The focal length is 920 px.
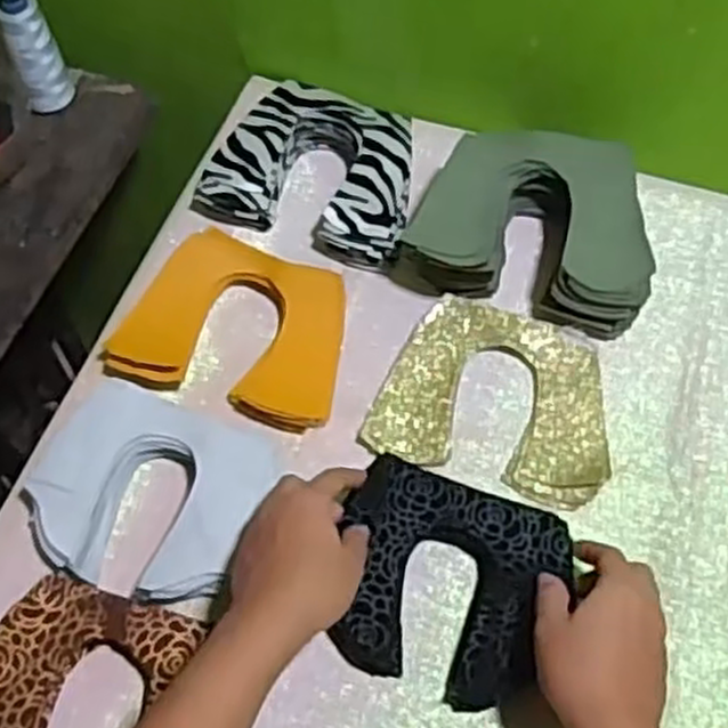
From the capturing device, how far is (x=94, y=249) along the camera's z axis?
1100 mm

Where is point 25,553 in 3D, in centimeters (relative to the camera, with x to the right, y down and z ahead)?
(-22.1, 12.3, 60.6)

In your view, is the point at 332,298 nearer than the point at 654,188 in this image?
Yes

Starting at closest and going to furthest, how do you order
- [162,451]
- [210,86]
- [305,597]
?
1. [305,597]
2. [162,451]
3. [210,86]

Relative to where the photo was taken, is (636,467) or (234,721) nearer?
(234,721)

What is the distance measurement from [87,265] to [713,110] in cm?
72.6

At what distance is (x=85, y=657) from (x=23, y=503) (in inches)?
4.24

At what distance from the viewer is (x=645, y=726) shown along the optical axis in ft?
1.51

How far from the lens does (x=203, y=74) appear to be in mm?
858

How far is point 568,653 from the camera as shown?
0.49 meters

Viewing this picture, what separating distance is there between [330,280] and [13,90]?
341mm

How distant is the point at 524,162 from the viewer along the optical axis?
0.69 metres

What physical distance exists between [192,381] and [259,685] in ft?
0.89

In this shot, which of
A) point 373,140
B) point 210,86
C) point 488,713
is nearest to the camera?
point 488,713

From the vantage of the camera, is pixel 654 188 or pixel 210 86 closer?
pixel 654 188

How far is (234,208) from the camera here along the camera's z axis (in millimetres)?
710

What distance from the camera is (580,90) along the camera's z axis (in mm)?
721

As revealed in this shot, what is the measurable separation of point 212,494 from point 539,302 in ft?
0.93

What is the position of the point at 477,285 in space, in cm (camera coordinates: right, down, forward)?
(8.6, -6.0, 69.3)

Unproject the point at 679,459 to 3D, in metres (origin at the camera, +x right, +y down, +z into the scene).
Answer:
(0.218, 0.064, 0.648)

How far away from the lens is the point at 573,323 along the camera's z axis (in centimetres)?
68.3

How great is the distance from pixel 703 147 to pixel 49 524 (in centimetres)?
55.8

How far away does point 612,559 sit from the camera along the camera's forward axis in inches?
21.48
